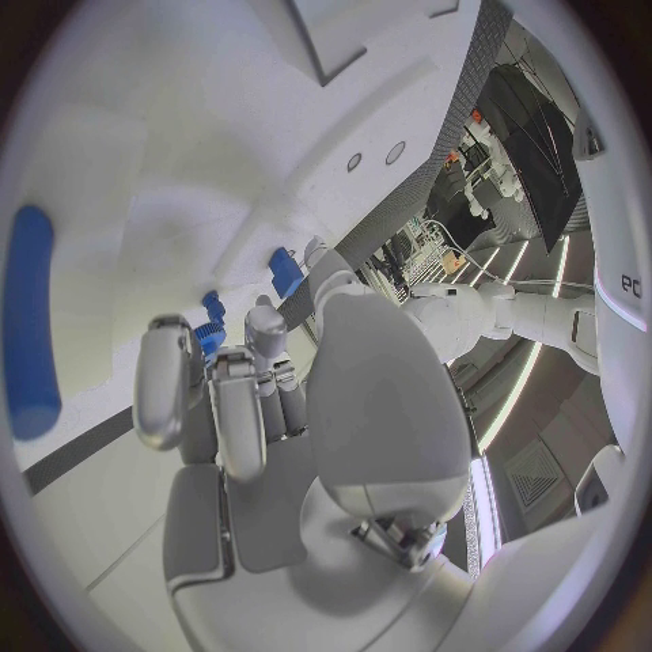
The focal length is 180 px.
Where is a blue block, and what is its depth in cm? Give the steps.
Location: (288, 277)
Opposite edges: (274, 277), (298, 265)
Apparent size = sqrt((298 - 274)**2 + (277 - 265)**2) = 27 px
Physical size ~ 2.0 cm
Depth = focal length * physical size / apparent size = 180 * 2.0 / 27 = 13.3 cm
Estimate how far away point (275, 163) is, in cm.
7.6
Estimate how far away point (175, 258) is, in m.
0.08
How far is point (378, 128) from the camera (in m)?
0.09
